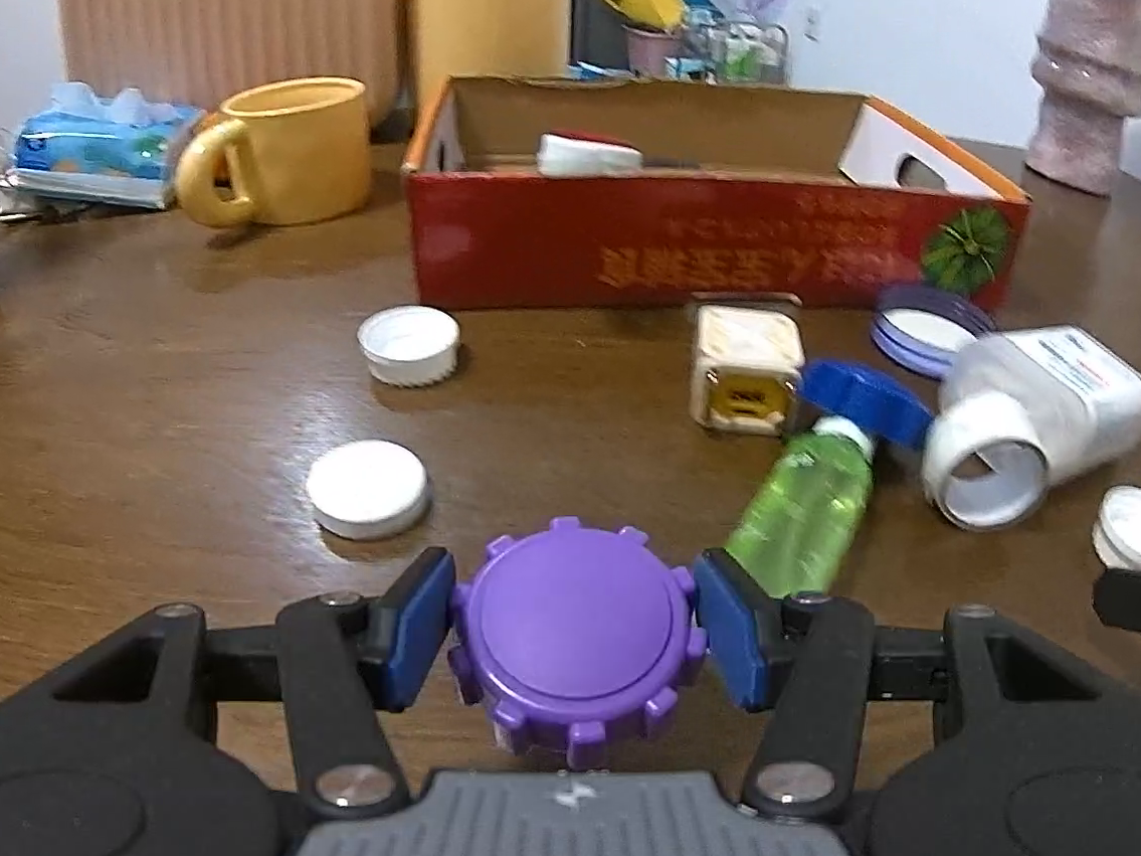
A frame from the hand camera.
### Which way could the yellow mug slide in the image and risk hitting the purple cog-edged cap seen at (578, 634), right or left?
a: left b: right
b

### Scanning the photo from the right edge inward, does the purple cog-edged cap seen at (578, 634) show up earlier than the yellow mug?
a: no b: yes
b

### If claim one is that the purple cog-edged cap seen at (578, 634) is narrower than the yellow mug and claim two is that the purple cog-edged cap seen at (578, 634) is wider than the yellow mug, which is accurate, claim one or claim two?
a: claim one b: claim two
a

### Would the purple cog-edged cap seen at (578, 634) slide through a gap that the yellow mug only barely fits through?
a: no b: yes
b

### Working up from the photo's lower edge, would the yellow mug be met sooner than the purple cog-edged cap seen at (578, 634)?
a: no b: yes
a

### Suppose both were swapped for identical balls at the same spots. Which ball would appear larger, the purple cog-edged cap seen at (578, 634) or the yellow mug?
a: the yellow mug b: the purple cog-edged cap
b

